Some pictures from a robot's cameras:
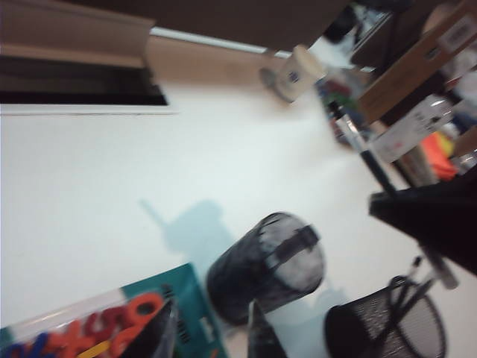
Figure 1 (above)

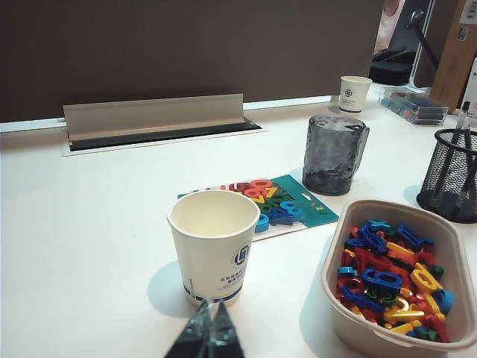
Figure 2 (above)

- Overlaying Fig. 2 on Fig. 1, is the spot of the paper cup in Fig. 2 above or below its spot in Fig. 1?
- Below.
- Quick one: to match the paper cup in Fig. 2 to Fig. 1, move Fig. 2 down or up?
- Up.
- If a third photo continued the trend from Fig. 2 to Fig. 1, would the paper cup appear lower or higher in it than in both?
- Higher.
